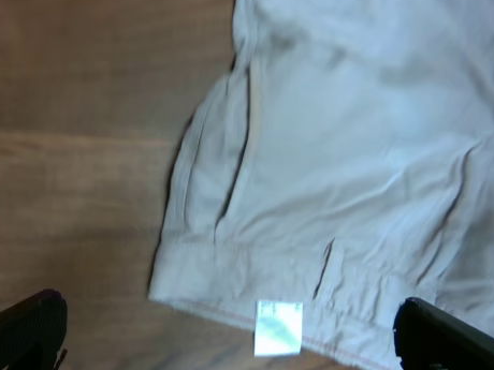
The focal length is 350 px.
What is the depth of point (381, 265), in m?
0.291
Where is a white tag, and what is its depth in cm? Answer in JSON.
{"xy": [278, 314], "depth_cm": 26.7}
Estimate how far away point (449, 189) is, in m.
0.313
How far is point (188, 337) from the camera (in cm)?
25.1
